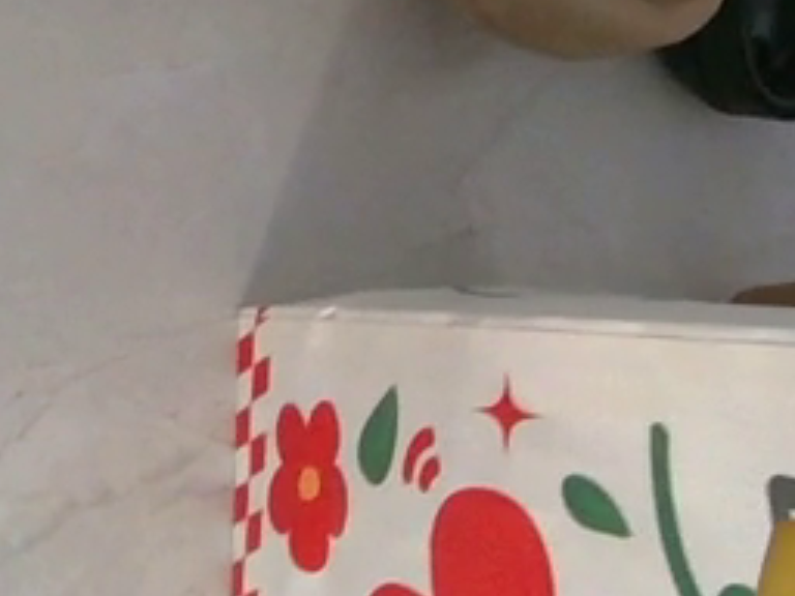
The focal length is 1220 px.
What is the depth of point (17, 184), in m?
0.358
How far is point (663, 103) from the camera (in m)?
0.491
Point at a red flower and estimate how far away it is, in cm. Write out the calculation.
Position in the image: (305, 495)
Opposite edges: (307, 420), (307, 569)
Size in pixels = 569 − 420 = 149 px
Physical size ≈ 4.0 cm
Distance = focal length × physical size / size in pixels = 1220 × 4.0 / 149 = 32.8 cm
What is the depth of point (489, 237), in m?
0.440
